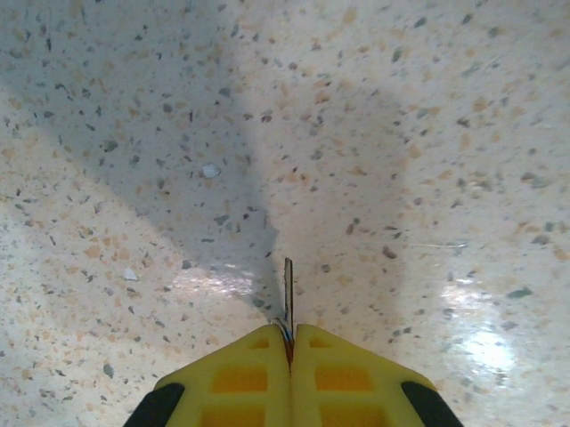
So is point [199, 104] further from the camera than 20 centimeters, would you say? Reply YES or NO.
NO
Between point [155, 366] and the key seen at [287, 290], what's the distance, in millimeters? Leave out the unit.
52
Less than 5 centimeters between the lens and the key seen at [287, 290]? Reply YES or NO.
NO
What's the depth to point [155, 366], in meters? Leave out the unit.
0.110
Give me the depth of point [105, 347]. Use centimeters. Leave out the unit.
11.2
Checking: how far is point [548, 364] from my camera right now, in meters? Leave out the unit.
0.089
